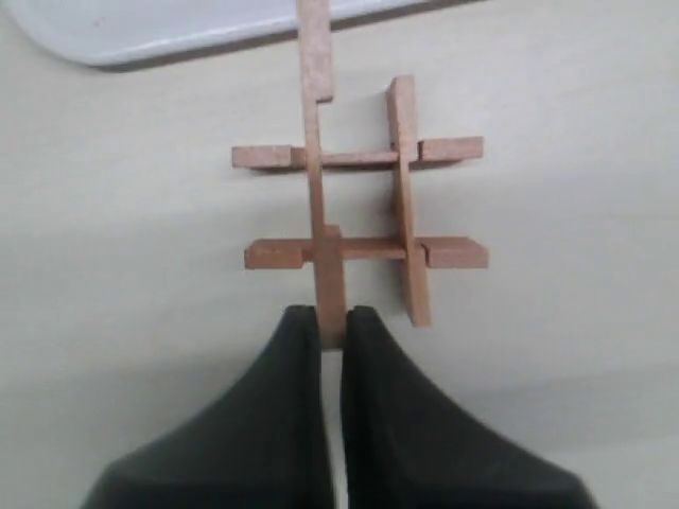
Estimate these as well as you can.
**What's the range from the camera to the tray at pixel <171, 32>?
Options: 17.4 centimetres | 9.2 centimetres**
17.4 centimetres

**depth from camera for the wooden lattice puzzle at pixel <361, 207>
Options: 18.1 centimetres | 27.4 centimetres**
18.1 centimetres

**What is the depth value of pixel <213, 60>?
Options: 8.7 centimetres | 17.6 centimetres**
17.6 centimetres

**How far away does pixel <83, 121> sit from the point where this was shot?
Options: 30.2 centimetres | 18.0 centimetres**
18.0 centimetres

**Let me know the depth of pixel <20, 308>.
Options: 18.9 centimetres | 11.2 centimetres**
18.9 centimetres

